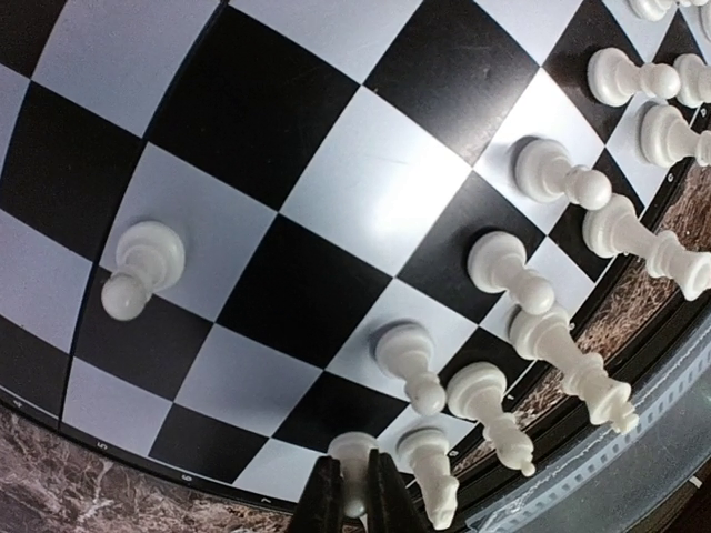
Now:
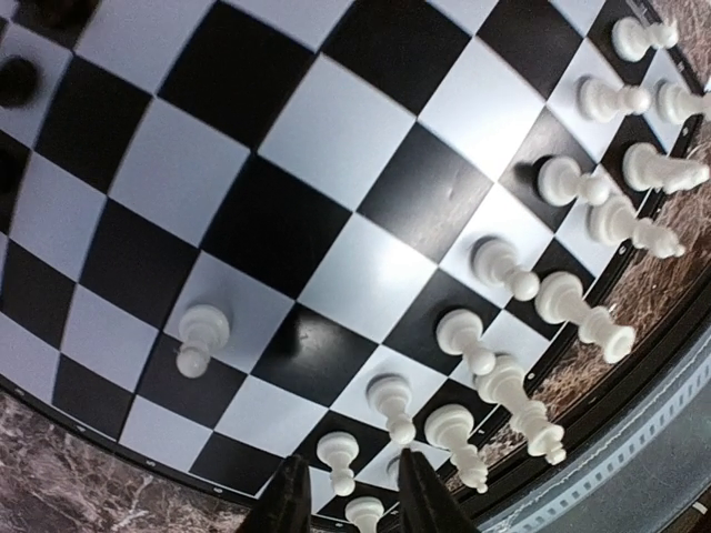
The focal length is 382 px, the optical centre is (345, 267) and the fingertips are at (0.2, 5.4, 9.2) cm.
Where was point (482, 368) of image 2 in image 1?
[540, 304]
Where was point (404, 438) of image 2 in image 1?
[436, 404]
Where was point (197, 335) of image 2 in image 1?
[137, 260]
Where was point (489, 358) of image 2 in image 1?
[547, 290]
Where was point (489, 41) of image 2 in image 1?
out of view
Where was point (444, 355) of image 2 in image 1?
[479, 294]
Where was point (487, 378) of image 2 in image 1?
[527, 326]
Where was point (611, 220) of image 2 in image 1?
[667, 132]
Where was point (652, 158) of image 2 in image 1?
[703, 69]
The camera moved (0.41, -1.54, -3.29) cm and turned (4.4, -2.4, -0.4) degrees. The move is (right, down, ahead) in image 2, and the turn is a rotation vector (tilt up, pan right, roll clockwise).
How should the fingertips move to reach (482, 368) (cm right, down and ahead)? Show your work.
Same point in image 1: (540, 304)
Lens distortion: large, but it mostly cancels out here
Without the rotation = (540, 304) rotated by (-4.4, 2.4, 0.4) degrees = (563, 337)
Shift in x = 563 − 482 = 81 px
Pixels from centre = 563 − 345 = 218 px
Depth = (focal length × move right − pixels from centre × move ahead) ÷ shift = (382 × 0.41 − 218 × (-3.29)) ÷ 81 = (156.62 − (-717.22)) ÷ 81 = 873.84 ÷ 81 = 10.8 cm
Right of the camera ≈ 4.1 cm
Down from the camera ≈ 3.0 cm
Offset = (right, down, depth) − fingertips = (4.1, 3.0, 10.8) − (0.2, 5.4, 9.2) = (3.9, -2.4, 1.6) cm
Would the fingertips close on that exact spot? no
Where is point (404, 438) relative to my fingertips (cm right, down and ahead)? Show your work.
Same point in image 1: (436, 404)
Lens distortion: large, but it mostly cancels out here
Without the rotation = (436, 404) rotated by (-4.4, 2.4, 0.4) degrees = (455, 441)
Shift in x = 455 − 404 = 51 px
Pixels from centre = 455 − 345 = 110 px
Depth = (focal length × move right − pixels from centre × move ahead) ÷ shift = (382 × 0.41 − 110 × (-3.29)) ÷ 51 = (156.62 − (-361.9)) ÷ 51 = 518.52 ÷ 51 = 10.2 cm
Right of the camera ≈ 1.7 cm
Down from the camera ≈ 4.9 cm
Offset = (right, down, depth) − fingertips = (1.7, 4.9, 10.2) − (0.2, 5.4, 9.2) = (1.5, -0.5, 1.0) cm
Would the fingertips close on that exact spot? maybe
